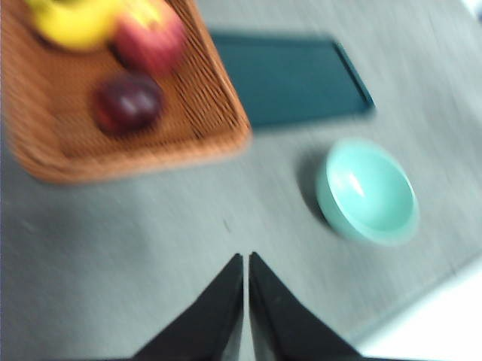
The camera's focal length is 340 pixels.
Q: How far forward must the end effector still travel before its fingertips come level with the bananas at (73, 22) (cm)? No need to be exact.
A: 24
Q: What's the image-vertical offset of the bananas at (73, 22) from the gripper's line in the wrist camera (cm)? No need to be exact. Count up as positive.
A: 10
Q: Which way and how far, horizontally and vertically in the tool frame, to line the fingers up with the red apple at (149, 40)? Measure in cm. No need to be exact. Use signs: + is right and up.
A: [-9, 8]
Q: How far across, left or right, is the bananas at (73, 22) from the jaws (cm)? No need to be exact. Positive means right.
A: -16
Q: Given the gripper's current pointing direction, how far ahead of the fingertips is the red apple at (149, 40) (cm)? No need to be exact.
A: 25
